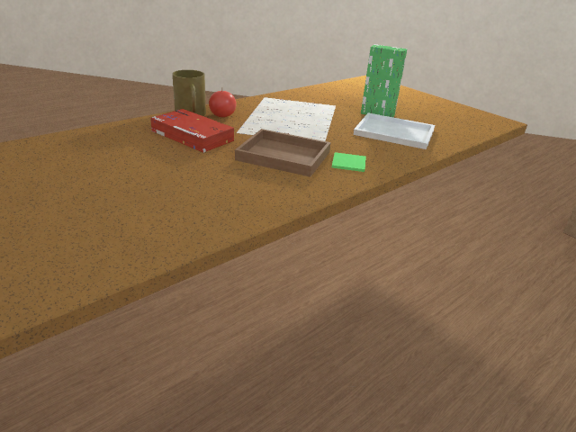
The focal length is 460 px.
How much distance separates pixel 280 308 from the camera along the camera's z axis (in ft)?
5.68

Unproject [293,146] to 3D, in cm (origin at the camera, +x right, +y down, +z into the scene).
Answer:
(1.3, -15.7, 102.6)

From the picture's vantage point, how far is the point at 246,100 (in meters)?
1.30

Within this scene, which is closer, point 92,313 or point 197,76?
point 92,313

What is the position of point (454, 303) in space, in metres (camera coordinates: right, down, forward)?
(0.666, 0.350, 1.817)

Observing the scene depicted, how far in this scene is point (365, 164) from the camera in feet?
3.19

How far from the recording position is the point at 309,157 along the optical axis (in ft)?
3.20

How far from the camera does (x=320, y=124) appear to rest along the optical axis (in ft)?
3.82

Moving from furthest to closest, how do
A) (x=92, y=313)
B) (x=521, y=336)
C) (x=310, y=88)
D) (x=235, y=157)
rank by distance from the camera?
(x=521, y=336), (x=310, y=88), (x=235, y=157), (x=92, y=313)

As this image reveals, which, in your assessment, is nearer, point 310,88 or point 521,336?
point 310,88

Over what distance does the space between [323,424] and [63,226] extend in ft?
3.19

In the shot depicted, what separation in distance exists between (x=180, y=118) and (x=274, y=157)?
27.8cm

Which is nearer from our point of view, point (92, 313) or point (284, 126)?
point (92, 313)

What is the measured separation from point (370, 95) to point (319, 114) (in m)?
0.14

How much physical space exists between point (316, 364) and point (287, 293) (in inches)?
14.04

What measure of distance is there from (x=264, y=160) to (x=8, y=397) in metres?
1.09

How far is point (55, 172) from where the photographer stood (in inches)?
33.65

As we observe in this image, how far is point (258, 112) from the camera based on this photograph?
1218 mm

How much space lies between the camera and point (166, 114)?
1.06m

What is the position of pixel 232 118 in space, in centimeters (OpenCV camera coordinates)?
(-14.2, -25.0, 116.4)

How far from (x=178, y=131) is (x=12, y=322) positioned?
1.849 feet

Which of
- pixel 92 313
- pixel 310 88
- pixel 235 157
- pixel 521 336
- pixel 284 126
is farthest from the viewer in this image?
pixel 521 336

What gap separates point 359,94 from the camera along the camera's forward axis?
4.669 ft
